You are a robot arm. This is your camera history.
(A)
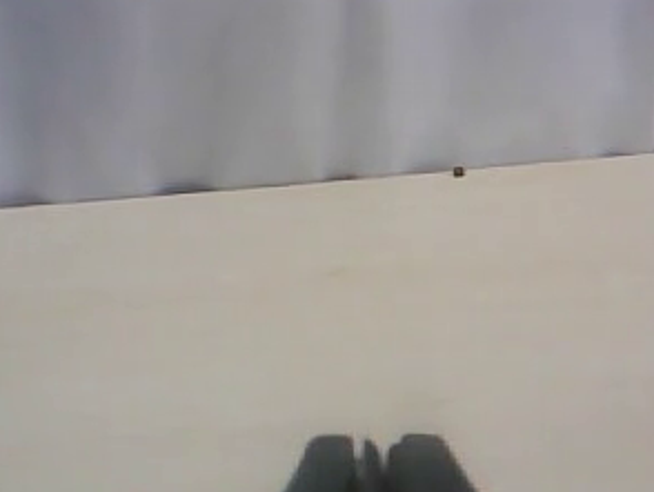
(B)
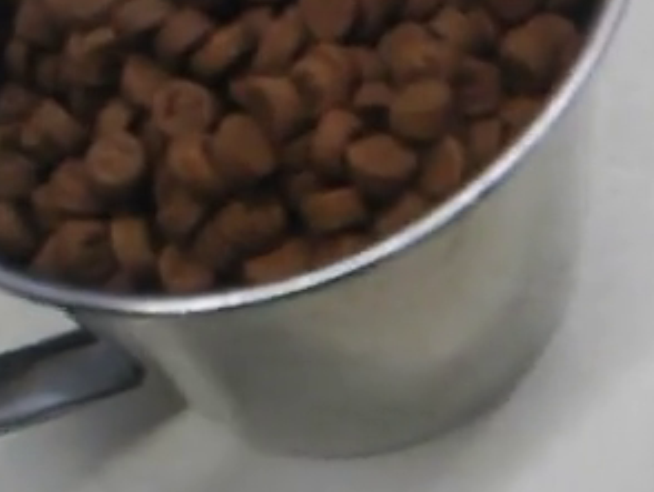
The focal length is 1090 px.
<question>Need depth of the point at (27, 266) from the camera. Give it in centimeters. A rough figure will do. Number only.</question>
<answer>12</answer>
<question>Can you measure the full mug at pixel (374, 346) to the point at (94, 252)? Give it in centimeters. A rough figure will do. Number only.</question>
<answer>3</answer>
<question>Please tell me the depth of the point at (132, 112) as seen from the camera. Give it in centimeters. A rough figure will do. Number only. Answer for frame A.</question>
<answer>66</answer>
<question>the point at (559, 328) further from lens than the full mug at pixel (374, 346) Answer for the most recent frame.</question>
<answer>yes</answer>
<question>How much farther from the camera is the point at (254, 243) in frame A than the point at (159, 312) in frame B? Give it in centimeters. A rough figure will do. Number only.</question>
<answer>53</answer>
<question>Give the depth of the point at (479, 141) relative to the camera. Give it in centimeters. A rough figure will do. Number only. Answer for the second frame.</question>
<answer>11</answer>
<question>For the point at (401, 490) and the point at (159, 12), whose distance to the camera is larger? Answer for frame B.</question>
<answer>point at (401, 490)</answer>
